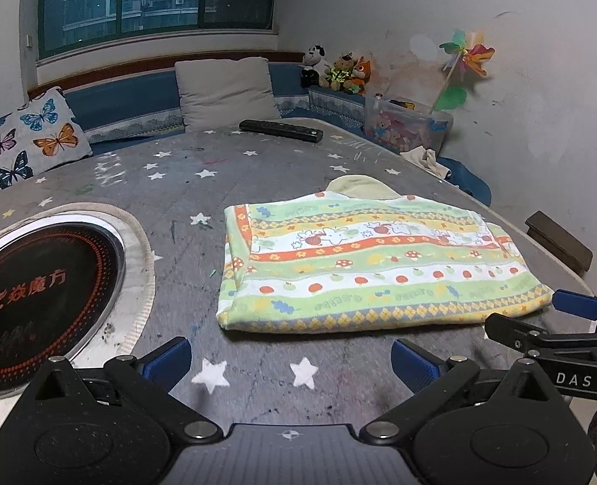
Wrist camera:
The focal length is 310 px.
more distant: the spot at (x=364, y=212) or the spot at (x=360, y=316) - the spot at (x=364, y=212)
more distant: the spot at (x=426, y=104) or the spot at (x=193, y=197) - the spot at (x=426, y=104)
more distant: the spot at (x=466, y=116) or the spot at (x=452, y=387) - the spot at (x=466, y=116)
the spot at (x=79, y=285) depth (from camera) - 23 centimetres
straight-line distance the spot at (x=79, y=285) to the spot at (x=360, y=316) - 24 centimetres
